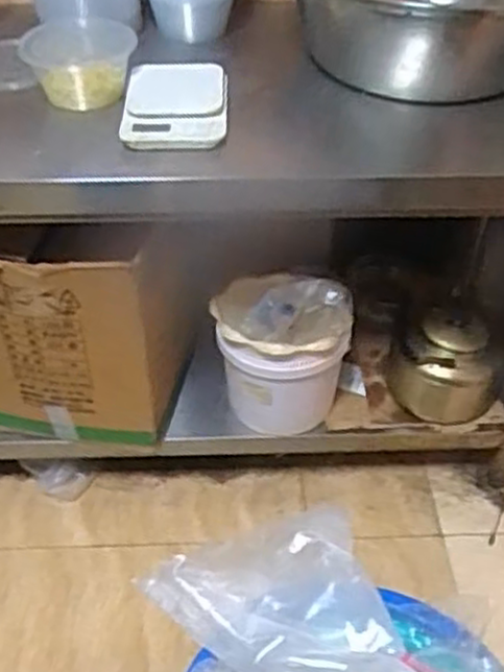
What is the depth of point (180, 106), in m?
1.114
